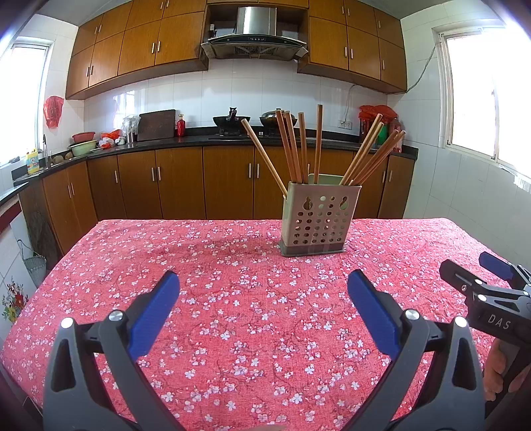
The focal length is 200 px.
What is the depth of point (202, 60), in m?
1.356
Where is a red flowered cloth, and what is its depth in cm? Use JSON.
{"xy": [264, 337], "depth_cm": 21.8}
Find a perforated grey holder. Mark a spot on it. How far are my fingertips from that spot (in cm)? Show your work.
Where the fingertips would meet: pixel (263, 269), depth: about 13.1 cm
Perforated grey holder: pixel (318, 213), depth: about 35.2 cm
Forward = object depth - fingertip depth = 35.2 - 13.1 = 22.1 cm
Right of the fingertips: about 9.5 cm
Down from the fingertips: about -4.0 cm
Distance = sqrt(forward^2 + right^2 + down^2) = sqrt(22.1^2 + 9.5^2 + (-4.0)^2) = 24.4 cm
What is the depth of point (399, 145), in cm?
155.6
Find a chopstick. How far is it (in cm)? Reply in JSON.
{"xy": [277, 112], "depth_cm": 23.6}
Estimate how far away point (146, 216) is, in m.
1.564
